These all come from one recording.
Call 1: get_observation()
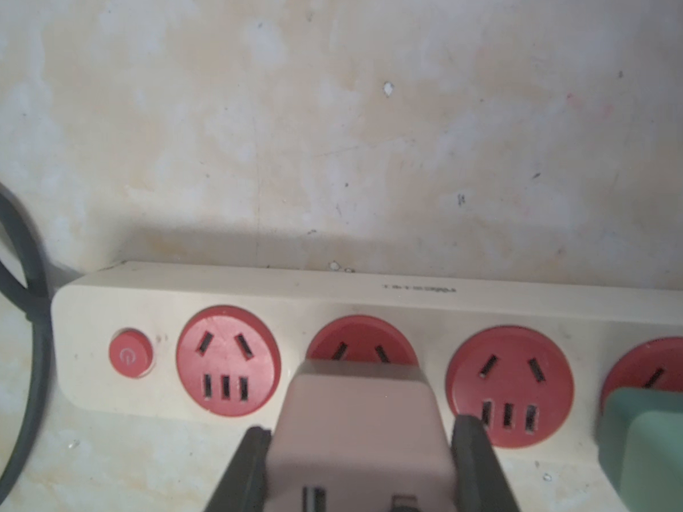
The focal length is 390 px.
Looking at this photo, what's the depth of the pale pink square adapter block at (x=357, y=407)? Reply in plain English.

Roughly 0.092 metres from the viewpoint.

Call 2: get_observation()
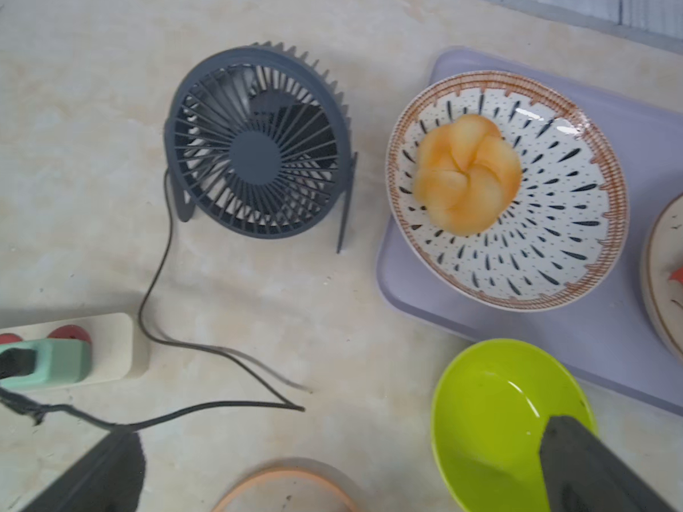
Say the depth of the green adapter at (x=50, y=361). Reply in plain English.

Maybe 0.234 metres.

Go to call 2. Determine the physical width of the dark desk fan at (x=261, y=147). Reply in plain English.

0.132 metres wide.

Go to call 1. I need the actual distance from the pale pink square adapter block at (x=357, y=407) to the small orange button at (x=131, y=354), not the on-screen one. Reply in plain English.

Looks like 0.082 metres.

